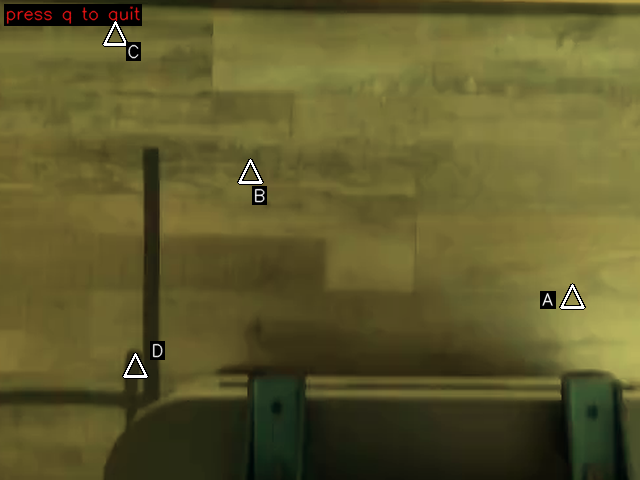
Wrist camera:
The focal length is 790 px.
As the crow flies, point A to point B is 0.411 m.
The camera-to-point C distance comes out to 0.963 m.
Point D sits 0.956 m from the camera.
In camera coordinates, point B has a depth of 0.950 m.
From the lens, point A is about 0.921 m away.
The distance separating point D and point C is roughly 0.397 m.
